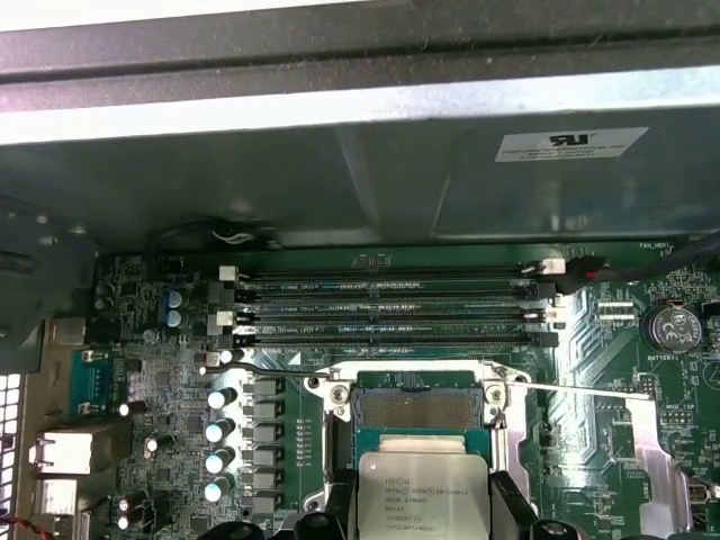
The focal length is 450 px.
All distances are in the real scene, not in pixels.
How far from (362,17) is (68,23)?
0.047 m

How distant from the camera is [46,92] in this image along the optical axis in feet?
0.230

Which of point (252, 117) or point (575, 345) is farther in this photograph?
point (575, 345)

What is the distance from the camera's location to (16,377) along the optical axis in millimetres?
182

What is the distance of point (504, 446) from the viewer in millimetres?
190

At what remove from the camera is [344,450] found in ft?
0.664

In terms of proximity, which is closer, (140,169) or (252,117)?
(252,117)

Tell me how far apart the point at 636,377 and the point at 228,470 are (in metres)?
0.190

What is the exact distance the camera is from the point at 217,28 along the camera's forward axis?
6.7cm

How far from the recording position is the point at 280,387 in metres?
0.209

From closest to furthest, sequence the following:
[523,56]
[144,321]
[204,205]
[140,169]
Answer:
[523,56] < [140,169] < [204,205] < [144,321]

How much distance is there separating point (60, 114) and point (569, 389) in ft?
0.672

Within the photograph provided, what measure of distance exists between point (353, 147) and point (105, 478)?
196 millimetres

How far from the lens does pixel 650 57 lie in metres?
0.061

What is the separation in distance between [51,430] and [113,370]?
0.119 ft

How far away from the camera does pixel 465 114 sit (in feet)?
0.210

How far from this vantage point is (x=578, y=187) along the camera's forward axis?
0.439 feet

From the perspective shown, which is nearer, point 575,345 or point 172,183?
point 172,183

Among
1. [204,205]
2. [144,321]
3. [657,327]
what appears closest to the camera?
[204,205]

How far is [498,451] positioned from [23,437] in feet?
0.656

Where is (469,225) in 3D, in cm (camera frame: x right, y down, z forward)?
(4.5, -2.1, 18.4)

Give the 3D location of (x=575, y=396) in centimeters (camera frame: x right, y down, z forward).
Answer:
(9.6, 5.4, 19.7)

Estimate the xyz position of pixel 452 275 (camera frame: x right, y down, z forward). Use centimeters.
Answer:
(4.3, 0.0, 20.7)
